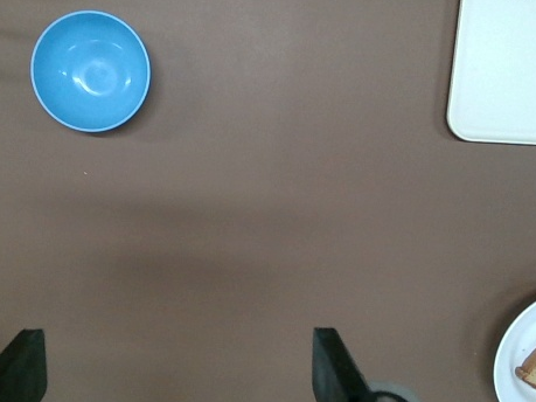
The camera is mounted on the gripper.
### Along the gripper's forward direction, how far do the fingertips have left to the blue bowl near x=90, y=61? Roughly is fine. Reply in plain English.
Approximately 15 in.

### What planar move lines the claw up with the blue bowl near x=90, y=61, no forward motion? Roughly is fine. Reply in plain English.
I'd say 5 in to the left and 6 in up.

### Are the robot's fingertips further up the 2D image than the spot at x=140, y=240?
No.

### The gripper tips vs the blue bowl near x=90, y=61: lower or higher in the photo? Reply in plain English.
The gripper tips are lower in the photo.

